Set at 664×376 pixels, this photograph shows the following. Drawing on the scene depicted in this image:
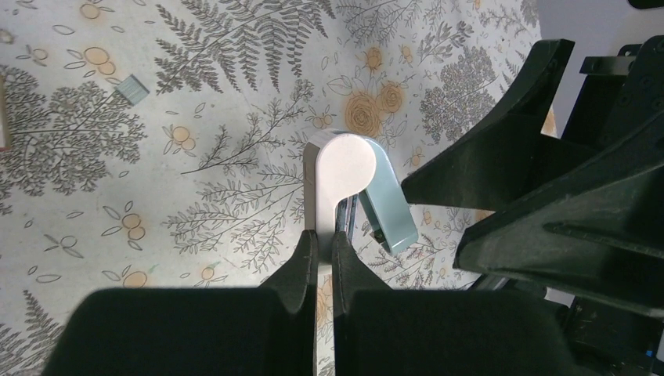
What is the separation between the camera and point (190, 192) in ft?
0.721

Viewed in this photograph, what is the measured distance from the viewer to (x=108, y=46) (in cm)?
19.2

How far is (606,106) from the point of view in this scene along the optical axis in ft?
0.572

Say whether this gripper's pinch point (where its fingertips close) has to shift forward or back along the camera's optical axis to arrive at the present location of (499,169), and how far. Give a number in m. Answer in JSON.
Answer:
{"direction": "forward", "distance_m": 0.044}

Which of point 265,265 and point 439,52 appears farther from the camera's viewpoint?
point 439,52

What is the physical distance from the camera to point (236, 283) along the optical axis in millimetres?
239

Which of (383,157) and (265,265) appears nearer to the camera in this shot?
(383,157)

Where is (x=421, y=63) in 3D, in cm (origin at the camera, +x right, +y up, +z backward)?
(9.0, 13.1, -34.3)

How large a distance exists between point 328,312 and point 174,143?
16.2 centimetres

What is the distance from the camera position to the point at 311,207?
5.68 inches

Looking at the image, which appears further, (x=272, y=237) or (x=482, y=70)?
(x=482, y=70)

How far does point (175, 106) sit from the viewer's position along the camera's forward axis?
0.213 meters

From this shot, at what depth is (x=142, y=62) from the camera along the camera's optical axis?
0.662 feet

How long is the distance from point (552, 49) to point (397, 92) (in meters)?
0.158

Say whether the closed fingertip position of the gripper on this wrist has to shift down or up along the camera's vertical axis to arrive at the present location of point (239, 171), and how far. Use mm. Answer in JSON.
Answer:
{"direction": "up", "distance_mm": 33}

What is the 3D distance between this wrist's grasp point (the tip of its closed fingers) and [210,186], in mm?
115

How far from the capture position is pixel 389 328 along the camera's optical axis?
0.033m

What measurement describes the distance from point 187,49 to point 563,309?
0.438m

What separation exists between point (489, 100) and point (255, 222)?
1.090 feet

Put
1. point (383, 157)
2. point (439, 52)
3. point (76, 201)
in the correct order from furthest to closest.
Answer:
1. point (439, 52)
2. point (76, 201)
3. point (383, 157)

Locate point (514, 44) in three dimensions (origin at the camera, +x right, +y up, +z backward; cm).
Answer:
(24.3, 19.8, -44.7)

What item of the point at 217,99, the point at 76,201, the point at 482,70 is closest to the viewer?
the point at 76,201

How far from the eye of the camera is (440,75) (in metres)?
0.361

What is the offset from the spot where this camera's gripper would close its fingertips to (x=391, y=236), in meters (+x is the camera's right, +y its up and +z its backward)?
(0.029, -0.002, -0.004)

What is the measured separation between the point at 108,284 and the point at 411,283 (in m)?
0.261

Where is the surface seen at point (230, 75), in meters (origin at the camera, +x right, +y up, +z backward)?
(-0.071, 0.080, -0.232)

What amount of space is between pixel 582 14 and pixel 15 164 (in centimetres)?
67.0
